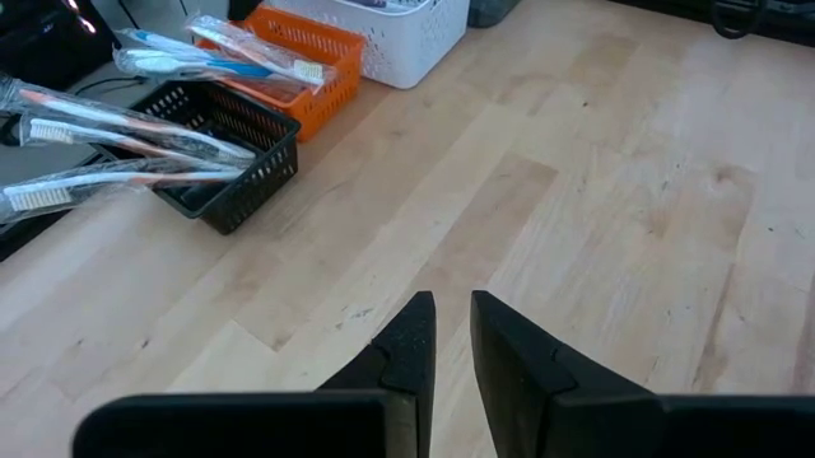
The left-right offset of the toothbrush @ x=52, y=131 with respect to the end effector is 29.5 cm left.
In the gripper frame, the vertical correction needed to align with the black bin @ x=196, y=103 is 3.8 cm up.
The arm's lateral step to align the jaws with the orange bin @ x=329, y=45 is 9.3 cm left.
Only counting the approach direction, the orange bin @ x=329, y=45 is forward of the fingertip plane by 35.4 cm.
The camera is separated from the black bin @ x=196, y=103 by 39.9 cm.
